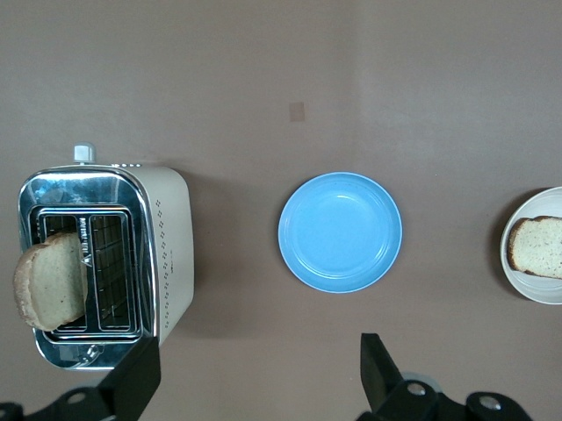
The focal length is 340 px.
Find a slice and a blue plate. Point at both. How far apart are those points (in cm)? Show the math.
Slice: pixel (49, 276), depth: about 37.0 cm
Blue plate: pixel (340, 224), depth: about 55.7 cm
Gap across the image: about 35.3 cm
Depth gap = 55.7 - 37.0 = 18.7 cm
Total distance = sqrt(gap across the image^2 + depth gap^2) = sqrt(35.3^2 + 18.7^2) = 39.9 cm
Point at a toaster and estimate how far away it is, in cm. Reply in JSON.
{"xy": [127, 210], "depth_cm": 38.1}
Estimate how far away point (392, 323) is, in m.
0.59
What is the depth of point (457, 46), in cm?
52.4
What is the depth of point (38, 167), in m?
0.55
